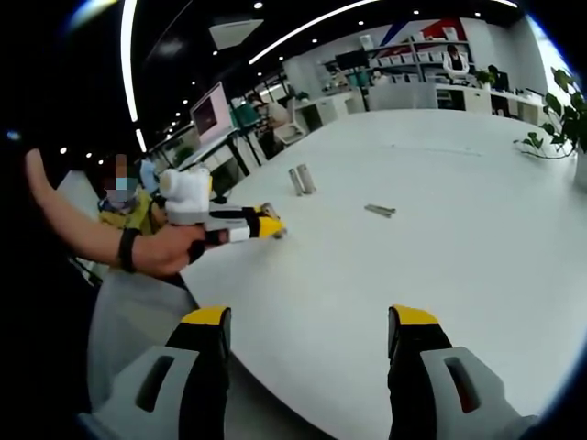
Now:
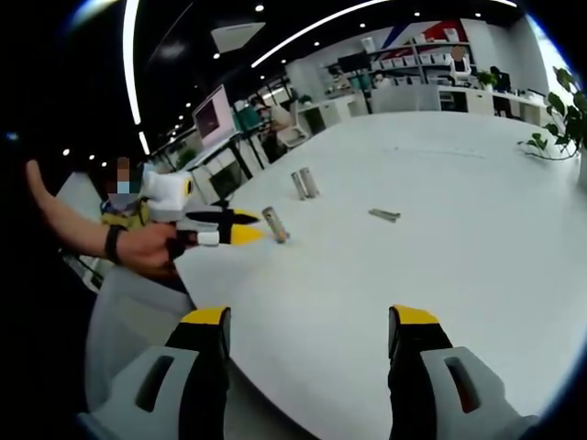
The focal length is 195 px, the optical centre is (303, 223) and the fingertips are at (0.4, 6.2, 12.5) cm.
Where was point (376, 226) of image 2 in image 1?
[371, 222]
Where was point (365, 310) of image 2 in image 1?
[364, 309]
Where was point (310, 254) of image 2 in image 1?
[308, 251]
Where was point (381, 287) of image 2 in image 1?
[377, 285]
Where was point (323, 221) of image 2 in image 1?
[320, 217]
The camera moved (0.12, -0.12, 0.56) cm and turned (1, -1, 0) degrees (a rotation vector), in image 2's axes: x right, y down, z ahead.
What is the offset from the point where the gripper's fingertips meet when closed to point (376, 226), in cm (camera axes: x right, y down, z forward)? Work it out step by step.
In image 1: (371, 222)
Lens distortion: small
Without the rotation = (371, 222) rotated by (-1, 1, 0) degrees = (375, 225)
Disparity in x = 375 − 376 = -1 px, too small to triangulate
Depth ≈ 27.8 cm
Right of the camera ≈ 10.9 cm
Down from the camera ≈ 0.4 cm
Offset = (right, down, depth) − fingertips = (10.9, 0.4, 27.8) − (0.4, 6.2, 12.5) = (10.5, -5.8, 15.3) cm
Between the fingers? no
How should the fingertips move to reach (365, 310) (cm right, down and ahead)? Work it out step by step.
In image 1: (364, 309)
Lens distortion: too large to triangulate
Depth ≈ 18.5 cm
Right of the camera ≈ 6.6 cm
Down from the camera ≈ 9.2 cm
Offset = (right, down, depth) − fingertips = (6.6, 9.2, 18.5) − (0.4, 6.2, 12.5) = (6.2, 3.0, 6.0) cm
Between the fingers? no
